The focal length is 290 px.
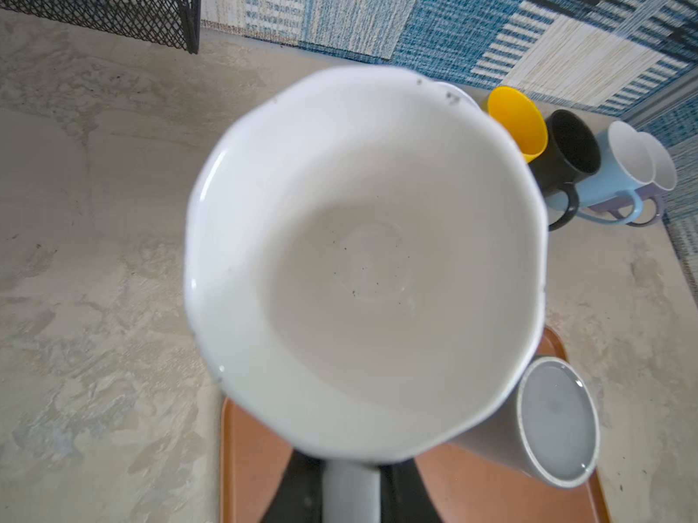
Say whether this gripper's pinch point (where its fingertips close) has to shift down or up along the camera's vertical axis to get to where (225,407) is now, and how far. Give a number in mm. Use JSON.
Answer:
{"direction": "down", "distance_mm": 58}

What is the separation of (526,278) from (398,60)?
1.492 ft

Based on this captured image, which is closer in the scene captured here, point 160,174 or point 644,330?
point 160,174

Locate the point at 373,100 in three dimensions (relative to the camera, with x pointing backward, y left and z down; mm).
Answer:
(-65, -5, -34)

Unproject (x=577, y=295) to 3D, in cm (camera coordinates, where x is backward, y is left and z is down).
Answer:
(-40.2, -32.1, 4.4)

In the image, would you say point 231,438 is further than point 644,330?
No

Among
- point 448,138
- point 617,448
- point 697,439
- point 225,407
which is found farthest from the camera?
point 697,439

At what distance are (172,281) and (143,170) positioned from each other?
101 mm

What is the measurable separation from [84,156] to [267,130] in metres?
0.290

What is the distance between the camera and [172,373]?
238mm

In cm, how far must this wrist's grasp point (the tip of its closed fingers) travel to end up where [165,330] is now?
21.2

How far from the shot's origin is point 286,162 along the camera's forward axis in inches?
2.92

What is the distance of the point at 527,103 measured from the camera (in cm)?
31.3

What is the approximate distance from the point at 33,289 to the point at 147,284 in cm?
7.1

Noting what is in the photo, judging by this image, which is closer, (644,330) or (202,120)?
(202,120)

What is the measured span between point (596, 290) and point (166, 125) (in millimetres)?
577

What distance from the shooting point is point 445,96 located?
0.060 m

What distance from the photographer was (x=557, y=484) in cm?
18.5

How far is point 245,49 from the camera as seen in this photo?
13.22 inches

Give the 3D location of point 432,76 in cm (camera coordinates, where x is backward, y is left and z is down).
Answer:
(-45.5, -13.4, -27.6)

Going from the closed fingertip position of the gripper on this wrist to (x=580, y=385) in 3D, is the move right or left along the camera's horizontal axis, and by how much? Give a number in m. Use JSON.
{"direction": "right", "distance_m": 0.168}

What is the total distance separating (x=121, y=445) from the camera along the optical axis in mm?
219

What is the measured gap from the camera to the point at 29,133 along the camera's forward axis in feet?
0.820

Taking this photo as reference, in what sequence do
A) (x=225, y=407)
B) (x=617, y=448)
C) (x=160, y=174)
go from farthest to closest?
(x=617, y=448) > (x=160, y=174) > (x=225, y=407)

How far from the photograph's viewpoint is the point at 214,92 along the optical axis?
0.311 meters

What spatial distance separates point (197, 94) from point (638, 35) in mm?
638

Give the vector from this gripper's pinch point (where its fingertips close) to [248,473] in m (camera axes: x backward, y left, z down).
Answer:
(-0.138, 0.080, 0.105)
